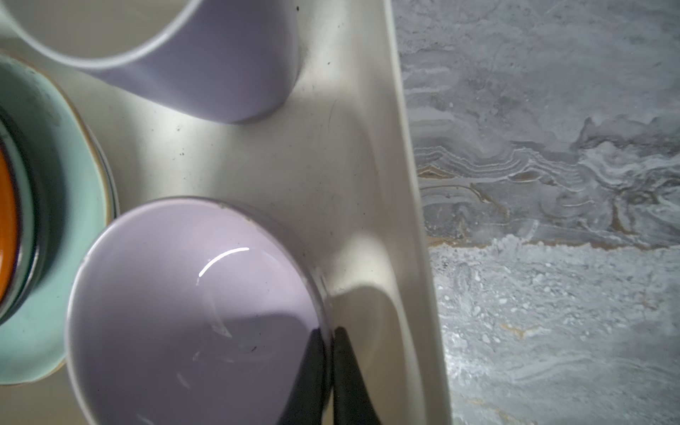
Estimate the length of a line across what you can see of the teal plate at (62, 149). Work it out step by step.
True size ~ 15.2 cm
Opposite edges: (56, 86), (56, 369)
Size in pixels = 369 - 86 = 283 px
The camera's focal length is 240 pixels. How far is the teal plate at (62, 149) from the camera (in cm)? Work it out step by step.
Depth = focal length * true size / size in pixels = 240 * 15.2 / 283 = 12.9 cm
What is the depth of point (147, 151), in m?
0.16
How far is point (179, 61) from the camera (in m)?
0.07
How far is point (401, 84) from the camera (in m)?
0.14
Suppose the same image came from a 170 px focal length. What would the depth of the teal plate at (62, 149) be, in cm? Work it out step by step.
Depth = focal length * true size / size in pixels = 170 * 15.2 / 283 = 9.1 cm
